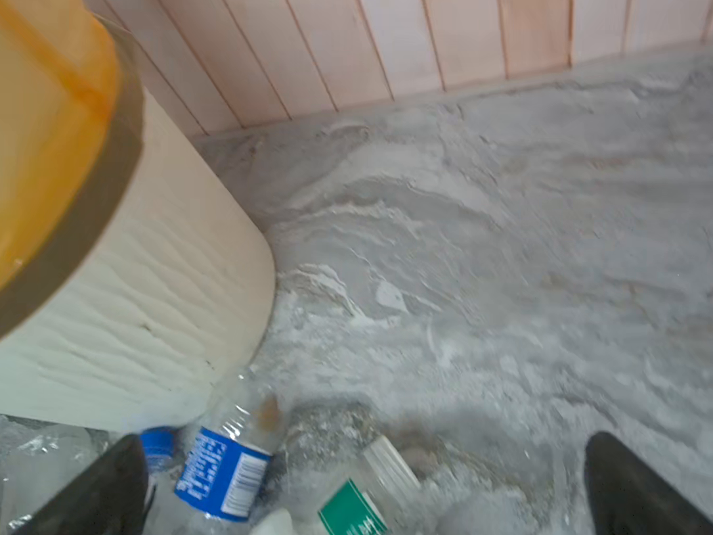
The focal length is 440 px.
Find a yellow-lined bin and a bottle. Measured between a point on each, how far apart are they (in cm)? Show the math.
Yellow-lined bin: pixel (16, 256), depth ≈ 21.4 cm
Bottle: pixel (239, 434), depth ≈ 31.1 cm
Offset across the image ≈ 15.1 cm
Depth offset = 31.1 − 21.4 = 9.7 cm
Straight-line distance = √(offset across the image² + depth offset²) = √(15.1² + 9.7²) = 17.9 cm
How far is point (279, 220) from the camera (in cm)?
48.0
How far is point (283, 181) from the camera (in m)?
0.51
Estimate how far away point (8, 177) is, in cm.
20.4
